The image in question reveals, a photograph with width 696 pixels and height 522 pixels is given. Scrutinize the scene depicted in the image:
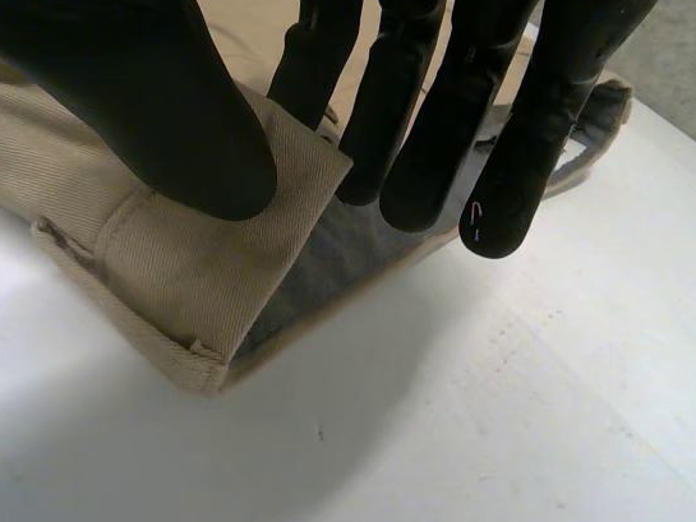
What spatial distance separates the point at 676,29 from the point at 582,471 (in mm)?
608

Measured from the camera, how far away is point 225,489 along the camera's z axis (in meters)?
0.113

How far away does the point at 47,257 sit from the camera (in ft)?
0.421

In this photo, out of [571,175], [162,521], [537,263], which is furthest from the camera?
[571,175]

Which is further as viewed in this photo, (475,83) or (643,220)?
(643,220)

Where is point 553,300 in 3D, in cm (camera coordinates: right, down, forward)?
(8.5, 1.6, 21.0)

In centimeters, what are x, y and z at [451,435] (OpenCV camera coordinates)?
(2.9, 5.0, 14.5)

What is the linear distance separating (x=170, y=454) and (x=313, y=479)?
34 millimetres

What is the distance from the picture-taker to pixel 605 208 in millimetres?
304

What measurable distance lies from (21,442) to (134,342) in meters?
0.030

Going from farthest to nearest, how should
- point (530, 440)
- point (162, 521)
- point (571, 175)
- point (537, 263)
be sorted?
point (571, 175) > point (537, 263) > point (530, 440) > point (162, 521)

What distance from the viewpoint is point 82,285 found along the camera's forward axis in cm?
12.6

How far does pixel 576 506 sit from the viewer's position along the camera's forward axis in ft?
0.483

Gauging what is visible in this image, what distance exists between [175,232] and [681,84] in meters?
0.660

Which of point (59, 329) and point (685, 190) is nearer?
point (59, 329)

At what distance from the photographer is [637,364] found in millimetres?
206

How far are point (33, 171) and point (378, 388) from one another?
0.109 meters

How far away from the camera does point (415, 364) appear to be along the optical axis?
0.156 m

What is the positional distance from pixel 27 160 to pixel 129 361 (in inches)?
2.34

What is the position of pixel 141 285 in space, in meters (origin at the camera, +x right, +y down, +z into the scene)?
(-0.051, 0.006, 0.123)

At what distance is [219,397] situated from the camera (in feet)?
0.407

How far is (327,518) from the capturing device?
117 millimetres
